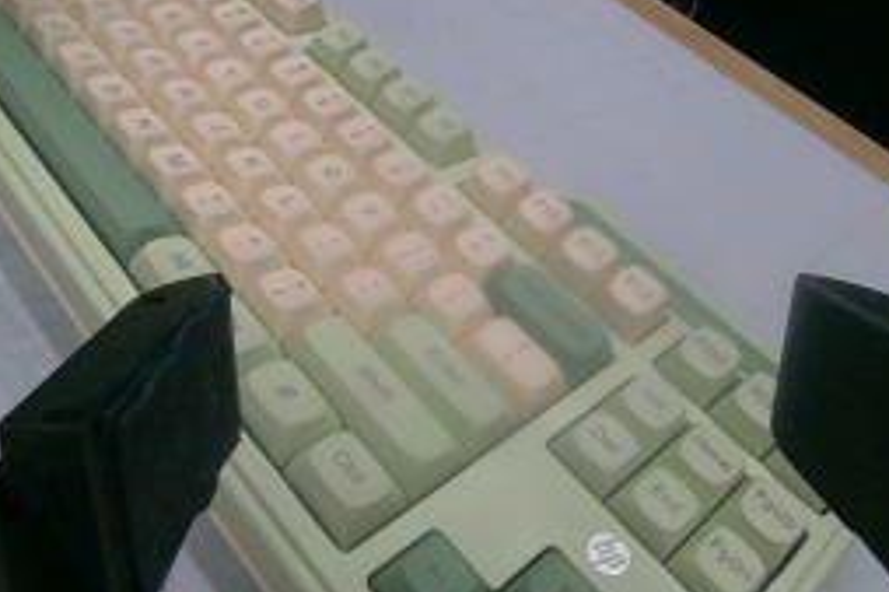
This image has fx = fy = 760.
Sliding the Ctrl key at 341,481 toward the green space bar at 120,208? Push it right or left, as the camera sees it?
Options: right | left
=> left
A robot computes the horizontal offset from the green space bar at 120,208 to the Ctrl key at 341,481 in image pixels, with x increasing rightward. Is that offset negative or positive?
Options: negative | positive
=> positive
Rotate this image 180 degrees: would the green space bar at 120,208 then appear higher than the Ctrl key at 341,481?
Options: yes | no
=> no
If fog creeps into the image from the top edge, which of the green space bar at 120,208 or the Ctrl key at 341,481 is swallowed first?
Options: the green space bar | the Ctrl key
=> the green space bar
